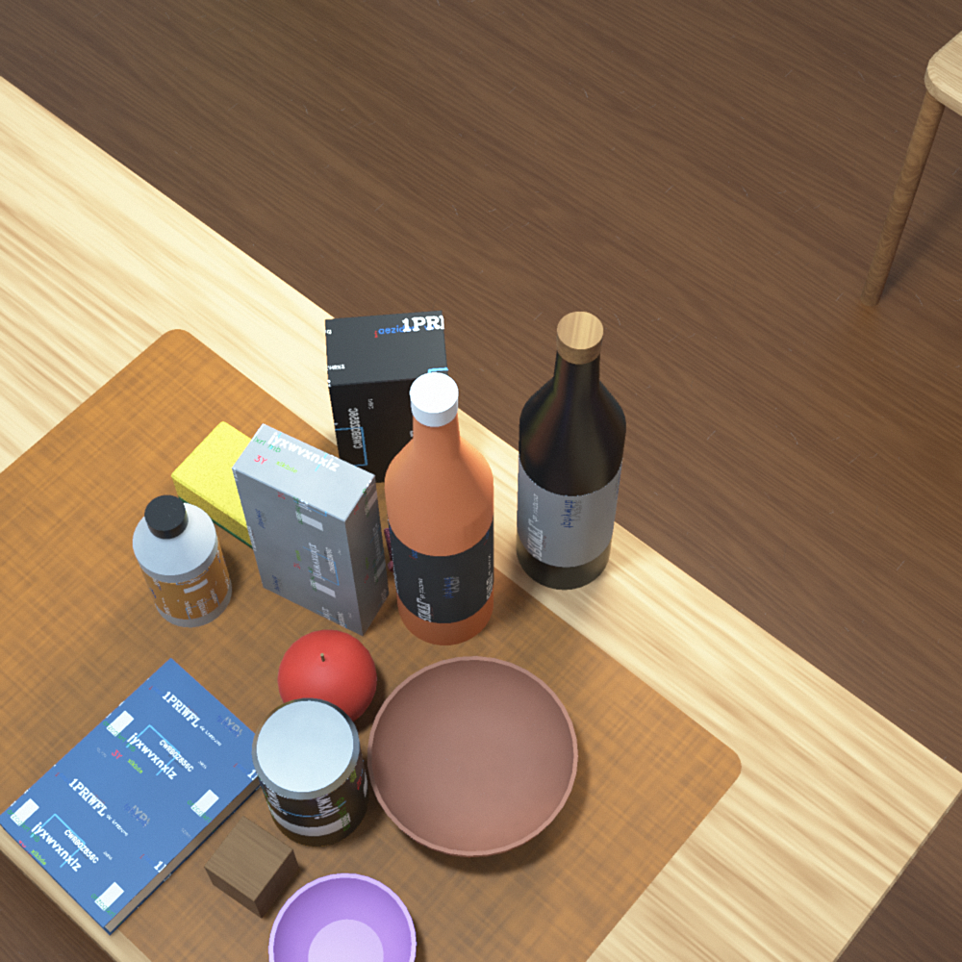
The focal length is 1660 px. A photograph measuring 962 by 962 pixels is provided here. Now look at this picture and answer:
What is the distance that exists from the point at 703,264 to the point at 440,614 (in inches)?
52.25

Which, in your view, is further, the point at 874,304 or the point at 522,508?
the point at 874,304

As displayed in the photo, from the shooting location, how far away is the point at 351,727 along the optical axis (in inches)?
44.92

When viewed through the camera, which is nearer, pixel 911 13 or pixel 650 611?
pixel 650 611

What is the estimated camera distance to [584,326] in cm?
107.5

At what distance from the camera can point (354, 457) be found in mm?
1326

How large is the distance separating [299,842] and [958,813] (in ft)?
3.599

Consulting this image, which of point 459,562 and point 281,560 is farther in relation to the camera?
point 281,560

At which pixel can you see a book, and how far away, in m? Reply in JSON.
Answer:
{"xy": [137, 796], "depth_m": 1.207}

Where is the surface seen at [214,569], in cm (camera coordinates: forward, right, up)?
(125.1, -20.2, -6.7)

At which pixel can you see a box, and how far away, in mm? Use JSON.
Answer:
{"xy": [379, 381], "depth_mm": 1237}

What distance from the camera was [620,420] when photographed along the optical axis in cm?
116.3

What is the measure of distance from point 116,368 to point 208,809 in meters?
0.418

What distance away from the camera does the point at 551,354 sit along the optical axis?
2.368 metres

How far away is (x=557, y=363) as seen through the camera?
1.098 m

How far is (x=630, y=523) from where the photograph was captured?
222.9cm

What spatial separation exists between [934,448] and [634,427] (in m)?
0.414

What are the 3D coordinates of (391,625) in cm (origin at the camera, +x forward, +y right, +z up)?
(130.0, -7.1, -11.4)

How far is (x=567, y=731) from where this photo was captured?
1213 mm
